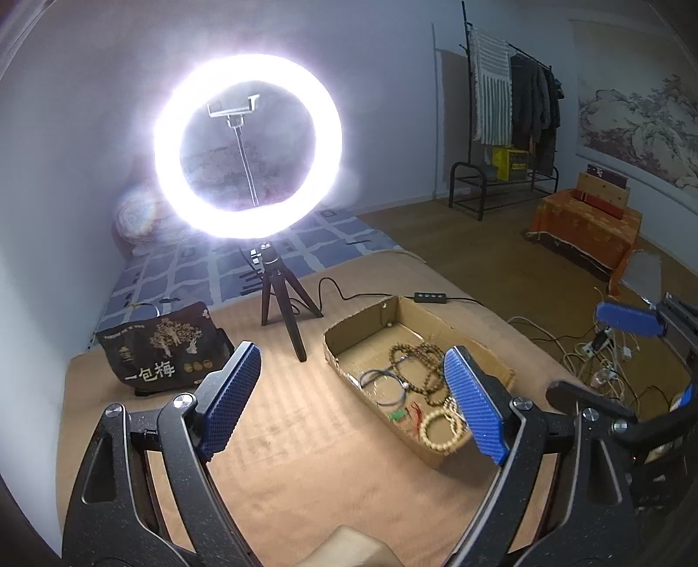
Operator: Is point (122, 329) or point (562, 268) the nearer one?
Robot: Point (122, 329)
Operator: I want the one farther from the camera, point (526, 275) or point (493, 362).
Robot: Point (526, 275)
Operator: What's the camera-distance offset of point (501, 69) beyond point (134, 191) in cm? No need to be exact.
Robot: 55 centimeters
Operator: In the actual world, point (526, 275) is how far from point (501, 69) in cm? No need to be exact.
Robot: 158 centimeters
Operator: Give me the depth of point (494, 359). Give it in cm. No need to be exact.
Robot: 33 centimeters
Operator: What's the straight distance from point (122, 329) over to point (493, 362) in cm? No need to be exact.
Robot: 57 centimeters
